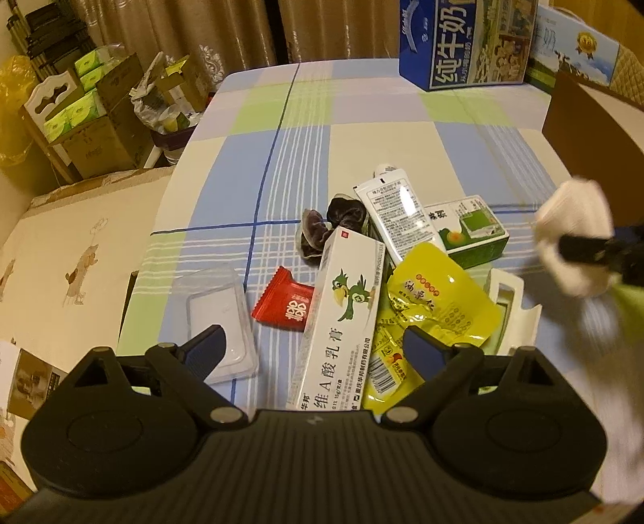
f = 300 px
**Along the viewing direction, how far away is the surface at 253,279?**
That's 256 mm.

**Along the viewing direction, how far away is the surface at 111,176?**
That's 894 mm.

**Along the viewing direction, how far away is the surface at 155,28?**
That's 1028 mm.

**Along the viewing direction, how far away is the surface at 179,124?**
That's 886 mm.

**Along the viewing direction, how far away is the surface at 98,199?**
That's 837 mm.

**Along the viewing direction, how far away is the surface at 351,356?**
That's 173 mm.

